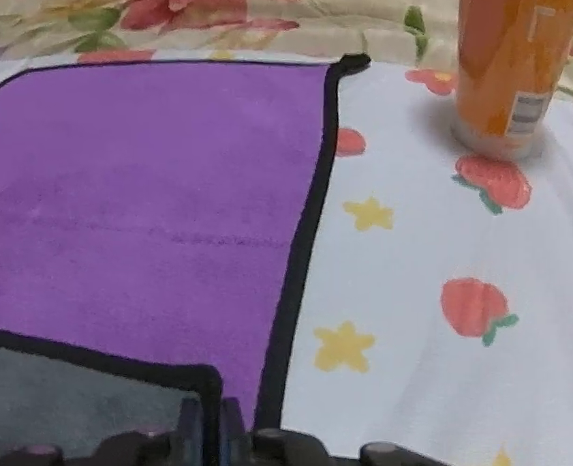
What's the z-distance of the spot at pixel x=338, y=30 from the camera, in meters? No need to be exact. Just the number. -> 0.47
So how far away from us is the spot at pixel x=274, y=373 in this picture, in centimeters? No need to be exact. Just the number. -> 19
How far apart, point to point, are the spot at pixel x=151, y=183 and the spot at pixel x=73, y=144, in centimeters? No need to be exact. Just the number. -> 8
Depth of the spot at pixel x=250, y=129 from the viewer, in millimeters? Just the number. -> 306
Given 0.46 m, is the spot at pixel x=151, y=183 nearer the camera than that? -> Yes
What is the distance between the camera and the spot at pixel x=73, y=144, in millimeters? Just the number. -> 303
